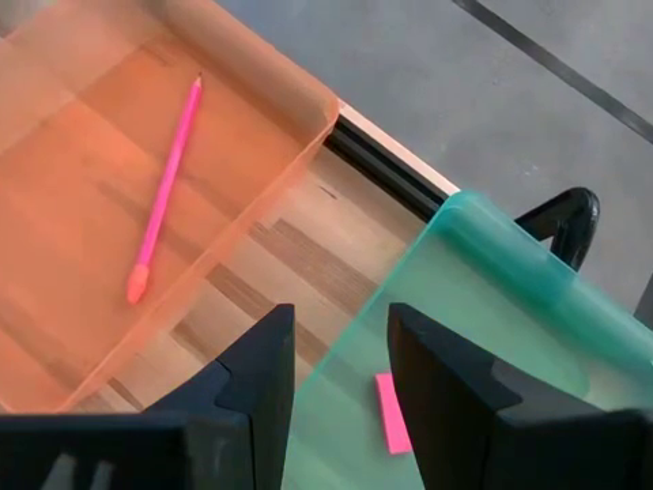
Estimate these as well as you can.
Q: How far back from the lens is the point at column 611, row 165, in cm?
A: roughly 151.8cm
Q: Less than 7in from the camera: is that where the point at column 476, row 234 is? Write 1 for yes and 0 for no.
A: 0
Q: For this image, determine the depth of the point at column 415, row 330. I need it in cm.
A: roughly 8.9cm
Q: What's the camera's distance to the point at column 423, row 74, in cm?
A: roughly 147.8cm
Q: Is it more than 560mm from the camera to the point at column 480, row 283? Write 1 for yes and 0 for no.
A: 0
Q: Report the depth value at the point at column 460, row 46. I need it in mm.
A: roughly 1545mm
